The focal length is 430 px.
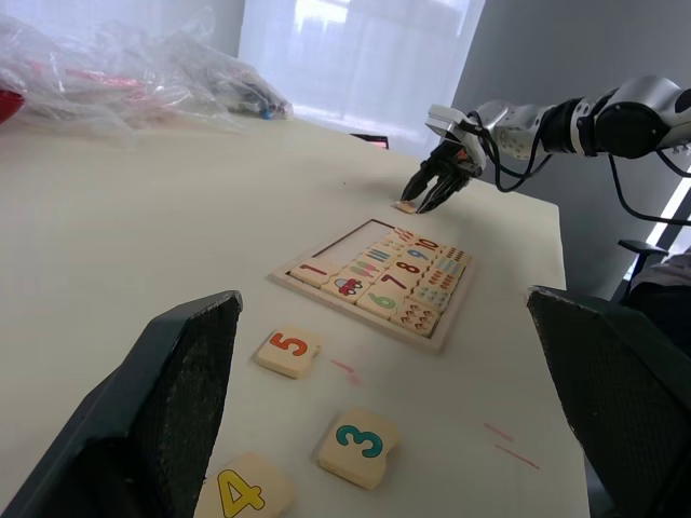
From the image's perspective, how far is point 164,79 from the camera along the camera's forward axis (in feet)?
1.954

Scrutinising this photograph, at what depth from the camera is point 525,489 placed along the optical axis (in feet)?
0.616

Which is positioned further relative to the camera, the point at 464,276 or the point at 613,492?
the point at 464,276

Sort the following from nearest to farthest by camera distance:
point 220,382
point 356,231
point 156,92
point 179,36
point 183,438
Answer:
point 183,438 < point 220,382 < point 356,231 < point 156,92 < point 179,36

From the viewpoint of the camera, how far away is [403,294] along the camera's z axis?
12.60 inches

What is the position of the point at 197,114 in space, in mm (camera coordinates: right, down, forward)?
(-218, -213, 624)

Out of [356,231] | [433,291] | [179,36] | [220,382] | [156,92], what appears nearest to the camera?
[220,382]

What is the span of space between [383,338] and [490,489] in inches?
4.19

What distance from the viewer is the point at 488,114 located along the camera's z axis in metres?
0.521

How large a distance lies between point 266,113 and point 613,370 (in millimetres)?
861

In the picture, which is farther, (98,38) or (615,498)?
(98,38)

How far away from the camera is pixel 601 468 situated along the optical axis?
0.238 ft

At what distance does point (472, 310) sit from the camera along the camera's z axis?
1.088 feet

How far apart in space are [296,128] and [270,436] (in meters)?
0.737

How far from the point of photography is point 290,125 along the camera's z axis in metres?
0.858

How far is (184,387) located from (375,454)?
136 millimetres

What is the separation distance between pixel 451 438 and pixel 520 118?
43.1cm

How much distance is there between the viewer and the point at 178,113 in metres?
0.593

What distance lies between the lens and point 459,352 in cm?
27.4

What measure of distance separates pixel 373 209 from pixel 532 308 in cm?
40.4

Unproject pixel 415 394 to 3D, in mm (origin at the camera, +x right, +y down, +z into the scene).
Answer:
(38, 73, 228)

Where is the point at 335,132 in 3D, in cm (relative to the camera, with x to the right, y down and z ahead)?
(-1.9, -27.3, 91.5)

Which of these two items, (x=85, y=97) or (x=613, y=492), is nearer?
(x=613, y=492)
